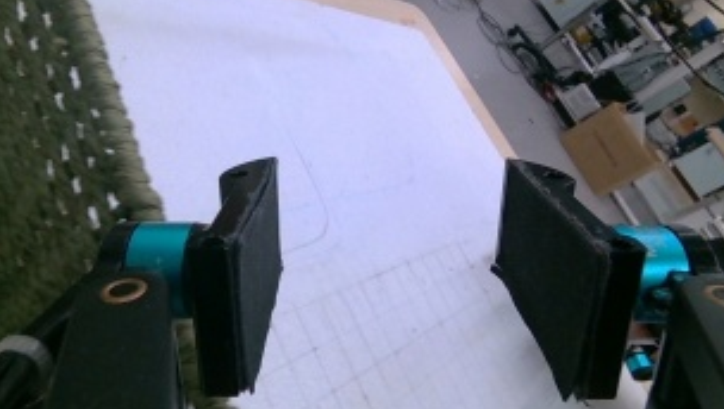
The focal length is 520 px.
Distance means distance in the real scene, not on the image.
Give me the direct distance from point x=501, y=20 to point x=472, y=229. Round it. -> 355 cm
I'd like the distance from the camera to point x=325, y=158. Round it. -> 38 cm
Estimate, in the real 3D scene, the distance from point x=677, y=120 to point x=325, y=158. Round it. -> 414 cm
Of the two, point x=472, y=229 and point x=677, y=120, which one is farther back? -> Point x=677, y=120
is point x=227, y=108 behind point x=722, y=105 depth-wise
Reply YES or NO. -> NO
how far between point x=208, y=374 and point x=227, y=108
Round it. -> 28 cm
